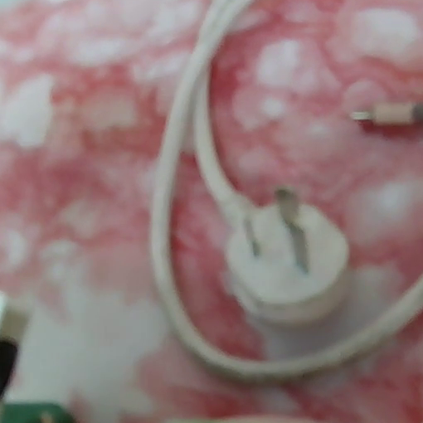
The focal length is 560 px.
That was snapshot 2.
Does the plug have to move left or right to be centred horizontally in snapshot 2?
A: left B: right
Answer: A
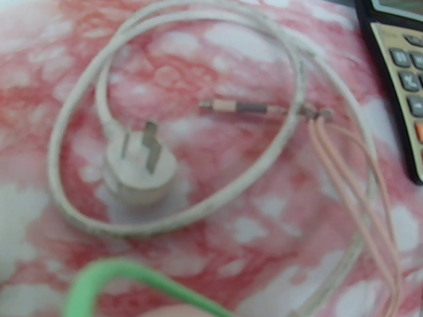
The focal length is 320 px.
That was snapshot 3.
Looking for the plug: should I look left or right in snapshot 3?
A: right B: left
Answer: B
